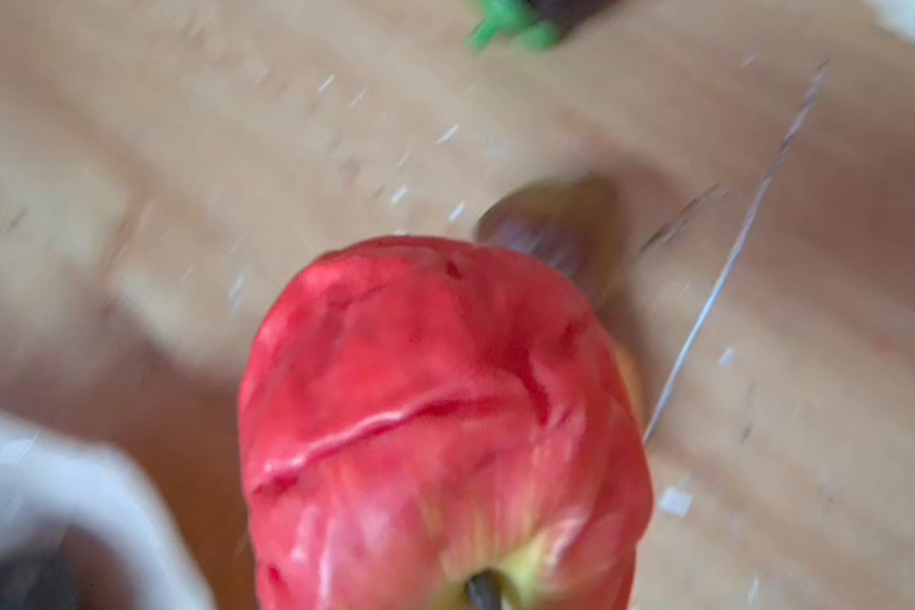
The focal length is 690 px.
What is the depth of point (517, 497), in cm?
9.1
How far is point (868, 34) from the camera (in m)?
0.27
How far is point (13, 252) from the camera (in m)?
0.33
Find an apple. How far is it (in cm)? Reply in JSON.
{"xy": [440, 432], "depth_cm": 8.8}
